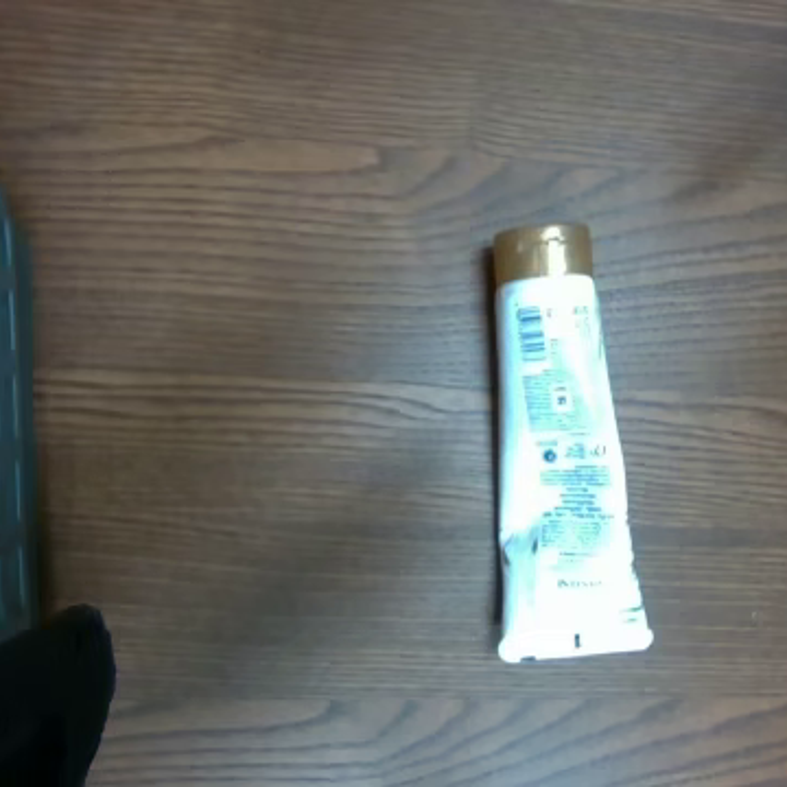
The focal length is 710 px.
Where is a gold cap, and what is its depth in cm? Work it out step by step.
Pixel: (545, 250)
Endpoints: (495, 258), (590, 247)
Span in pixels = sqrt((590 - 495)^2 + (258 - 247)^2) = 96 px
True span ≈ 4.6 cm
Depth = focal length * true span / span in pixels = 710 * 4.6 / 96 = 34.0 cm
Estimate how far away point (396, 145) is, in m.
0.368
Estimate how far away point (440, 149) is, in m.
0.371
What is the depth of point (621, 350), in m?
0.380
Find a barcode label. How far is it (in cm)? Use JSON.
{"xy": [530, 315], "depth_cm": 33.0}
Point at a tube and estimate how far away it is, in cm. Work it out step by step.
Pixel: (573, 608)
Endpoints: (541, 228), (577, 657)
Span in pixels = sqrt((577 - 541)^2 + (657 - 228)^2) = 431 px
True span ≈ 20.8 cm
Depth = focal length * true span / span in pixels = 710 * 20.8 / 431 = 34.3 cm
